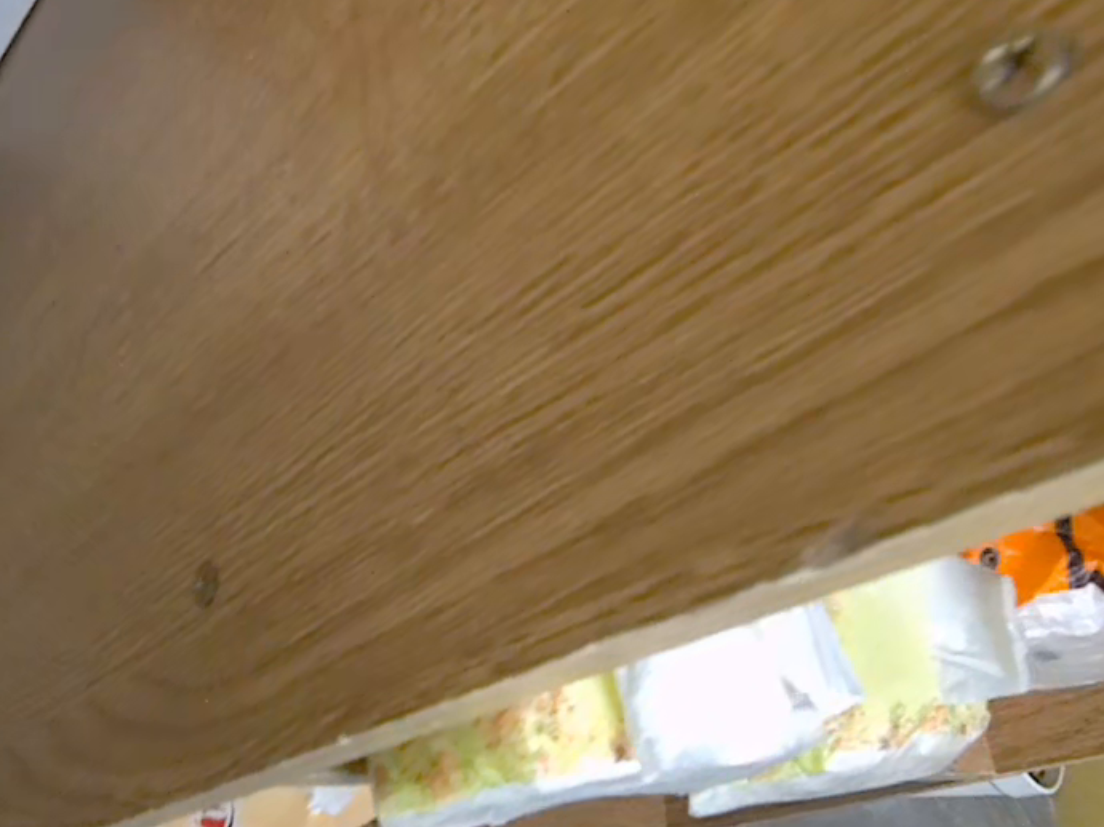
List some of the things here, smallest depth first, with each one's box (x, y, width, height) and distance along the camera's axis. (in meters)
white plastic package: [619, 606, 243, 189], 0.166 m
white plastic package: [688, 558, 336, 259], 0.248 m

